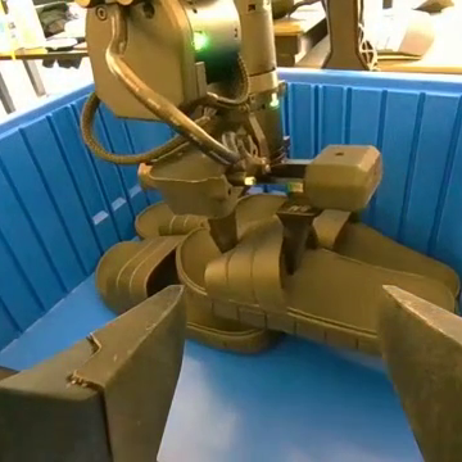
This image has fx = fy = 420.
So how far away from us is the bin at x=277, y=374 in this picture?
34.9cm
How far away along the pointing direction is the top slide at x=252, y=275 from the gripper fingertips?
16.9cm
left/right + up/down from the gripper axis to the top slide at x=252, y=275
0.4cm left / 7.1cm down
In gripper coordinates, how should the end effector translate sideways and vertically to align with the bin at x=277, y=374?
1.9cm right / 17.4cm down
